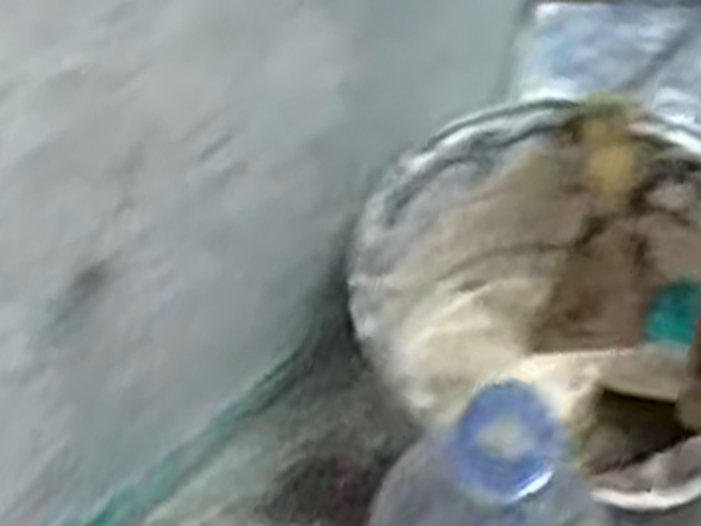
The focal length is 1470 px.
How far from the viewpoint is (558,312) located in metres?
0.871

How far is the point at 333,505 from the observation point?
0.837m

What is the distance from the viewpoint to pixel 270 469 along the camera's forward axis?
82.0cm

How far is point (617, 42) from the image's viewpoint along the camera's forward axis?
38.91 inches

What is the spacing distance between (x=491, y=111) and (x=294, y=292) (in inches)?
5.65

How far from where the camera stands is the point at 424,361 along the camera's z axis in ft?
2.895

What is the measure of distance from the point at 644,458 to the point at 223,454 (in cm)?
23.2

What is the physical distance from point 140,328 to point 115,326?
1.6 cm

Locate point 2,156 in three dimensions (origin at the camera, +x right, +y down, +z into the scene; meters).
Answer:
(-0.125, -0.039, 0.537)

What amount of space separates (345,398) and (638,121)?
0.224 meters

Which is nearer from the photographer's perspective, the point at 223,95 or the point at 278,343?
the point at 223,95

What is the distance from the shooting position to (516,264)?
0.856 m

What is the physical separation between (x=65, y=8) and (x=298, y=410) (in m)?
0.354

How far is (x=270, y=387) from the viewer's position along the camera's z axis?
0.806 meters

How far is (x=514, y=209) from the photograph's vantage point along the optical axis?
0.831 m

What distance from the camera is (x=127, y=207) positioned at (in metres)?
0.613

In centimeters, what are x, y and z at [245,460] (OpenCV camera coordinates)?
(-5.7, 10.7, 81.3)

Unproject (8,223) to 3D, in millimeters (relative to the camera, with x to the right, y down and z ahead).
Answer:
(-129, -15, 562)

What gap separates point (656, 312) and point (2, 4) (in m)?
0.486
